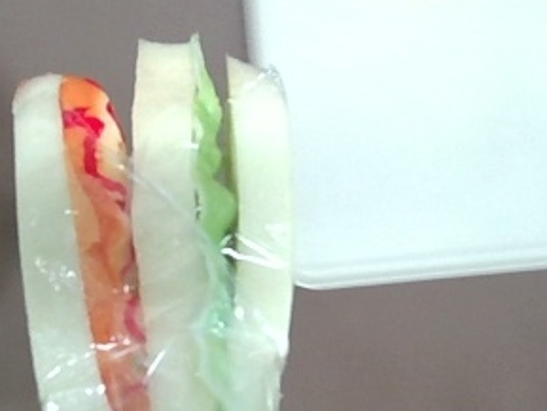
how far is the spot at pixel (500, 107) from the spot at pixel (426, 358) in real life
Give it in cm. No need to be exact. Format: JSON -> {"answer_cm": 22}
Which is closer to the camera if you compare the spot at pixel (142, 362) and the spot at pixel (426, 358)? Format: JSON -> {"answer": "spot at pixel (142, 362)"}
How far does the spot at pixel (500, 107) lie from the point of view of this shot, in cm? No need to be exact. Format: JSON -> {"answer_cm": 58}
What's the depth of the spot at pixel (527, 262) in this frame, in cm? No need to be exact. Format: JSON -> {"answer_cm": 61}
distance camera the spot at pixel (491, 406)
Give it in cm. No need to be exact. Format: JSON -> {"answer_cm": 64}
